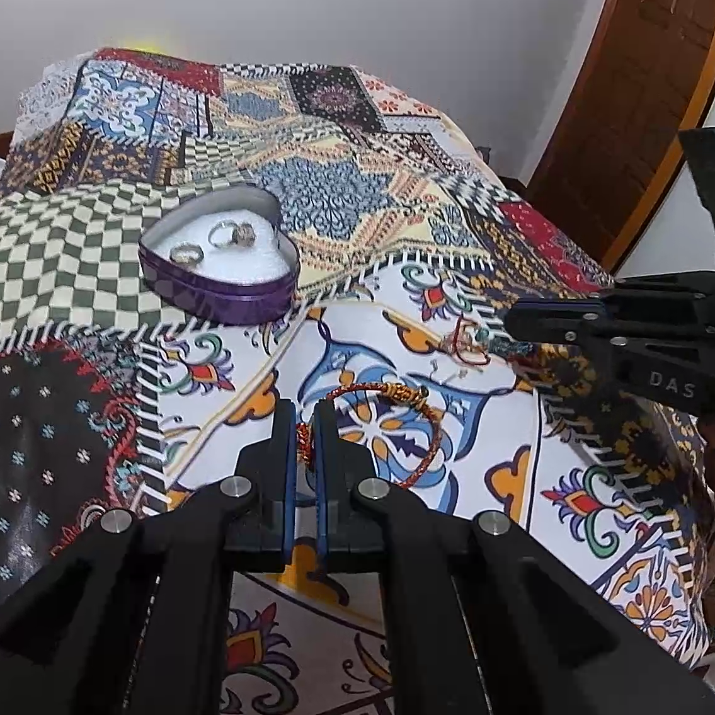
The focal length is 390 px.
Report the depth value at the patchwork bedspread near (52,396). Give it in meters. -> 0.164 meters
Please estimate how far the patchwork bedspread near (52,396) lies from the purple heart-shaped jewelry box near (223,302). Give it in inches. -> 4.3 inches
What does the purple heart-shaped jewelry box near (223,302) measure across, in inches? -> 3.7 inches
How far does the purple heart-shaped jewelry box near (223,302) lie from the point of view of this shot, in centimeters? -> 21.8 centimeters
